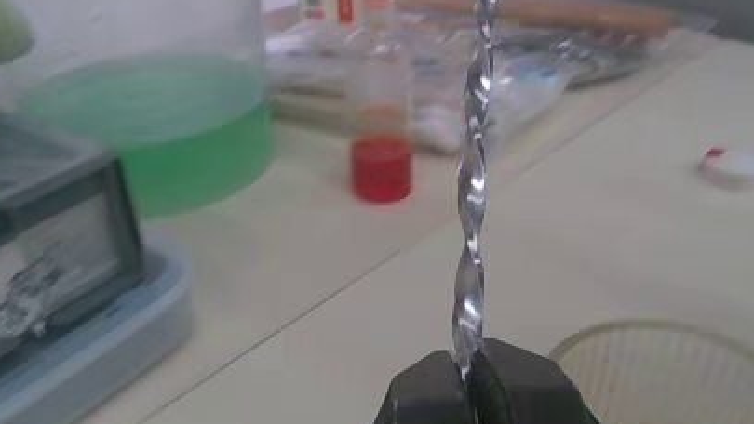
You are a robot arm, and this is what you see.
width (the cap near (382,159)): 4 centimeters
the cap near (382,159) distance to camera: 43 centimeters
